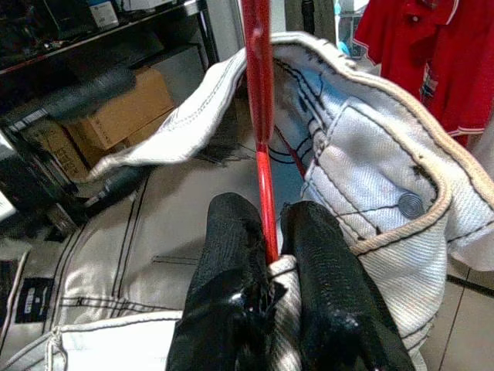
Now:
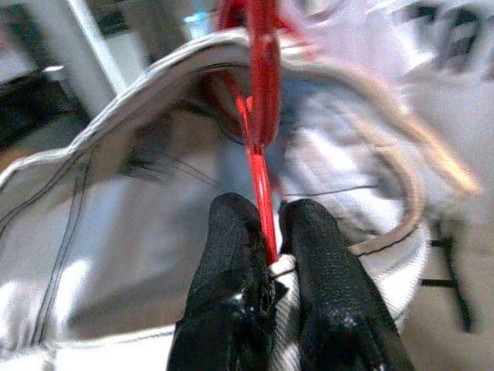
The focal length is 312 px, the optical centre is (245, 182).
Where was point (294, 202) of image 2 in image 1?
on the gripper
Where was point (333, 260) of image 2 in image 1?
on the gripper
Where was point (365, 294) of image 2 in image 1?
on the gripper
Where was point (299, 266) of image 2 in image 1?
on the gripper
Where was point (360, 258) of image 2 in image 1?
on the gripper
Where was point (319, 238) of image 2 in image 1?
on the gripper
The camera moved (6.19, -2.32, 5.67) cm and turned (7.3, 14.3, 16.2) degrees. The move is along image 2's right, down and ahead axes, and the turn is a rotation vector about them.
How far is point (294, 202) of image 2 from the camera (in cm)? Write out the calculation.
In image 1: it moves with the camera, so can't triangulate
Depth by eye ≈ 8.8 cm
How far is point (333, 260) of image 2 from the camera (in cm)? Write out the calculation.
In image 1: it moves with the camera, so can't triangulate
Depth by eye ≈ 6.5 cm
